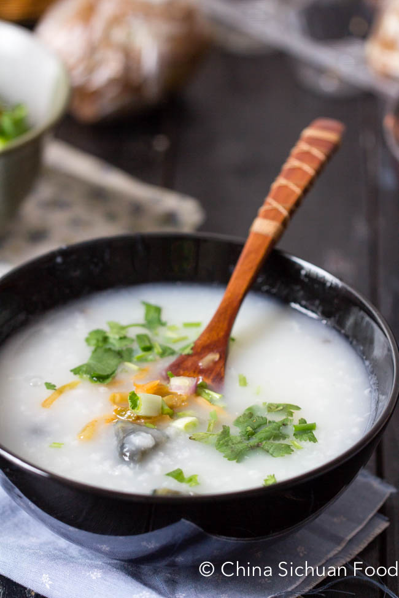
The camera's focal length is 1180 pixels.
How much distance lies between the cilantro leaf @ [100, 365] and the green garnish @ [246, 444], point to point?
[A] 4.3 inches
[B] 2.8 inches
B

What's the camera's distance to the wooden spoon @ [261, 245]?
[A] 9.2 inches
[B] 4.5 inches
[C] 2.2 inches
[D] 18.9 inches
D

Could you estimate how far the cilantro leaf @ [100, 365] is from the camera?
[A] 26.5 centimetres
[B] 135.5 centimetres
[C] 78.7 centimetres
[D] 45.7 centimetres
D

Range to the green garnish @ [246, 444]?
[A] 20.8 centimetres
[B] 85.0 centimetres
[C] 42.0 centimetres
C

